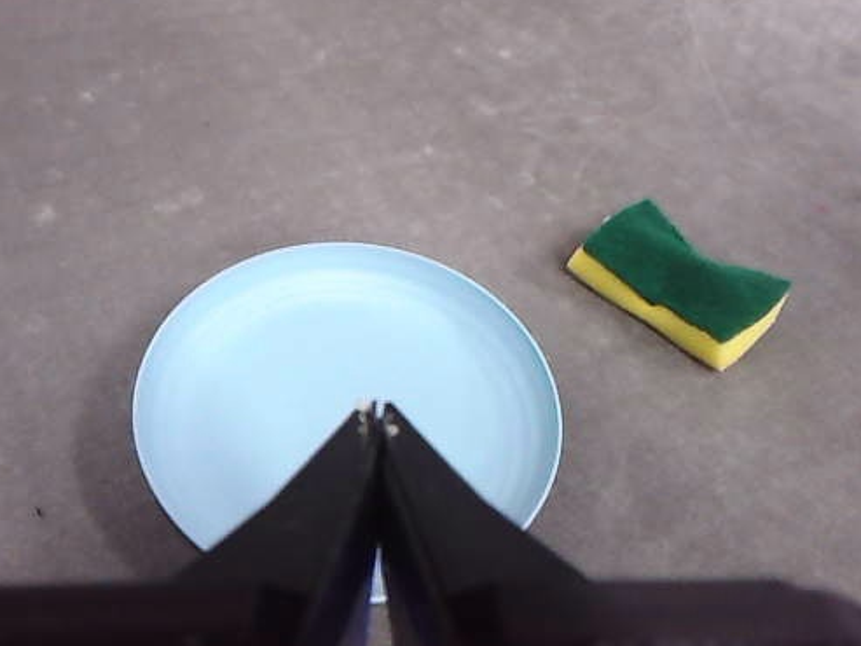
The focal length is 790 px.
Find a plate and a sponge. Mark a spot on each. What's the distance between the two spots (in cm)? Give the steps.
Plate: at (299, 334), depth: about 42.3 cm
Sponge: at (715, 308), depth: about 43.5 cm
Offset across the image: about 22.7 cm
Depth offset = 43.5 - 42.3 = 1.2 cm
Straight-line distance = sqrt(offset across the image^2 + depth offset^2) = sqrt(22.7^2 + 1.2^2) = 22.7 cm
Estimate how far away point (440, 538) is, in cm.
8.6
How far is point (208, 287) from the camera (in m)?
0.411
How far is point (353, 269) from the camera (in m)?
0.447
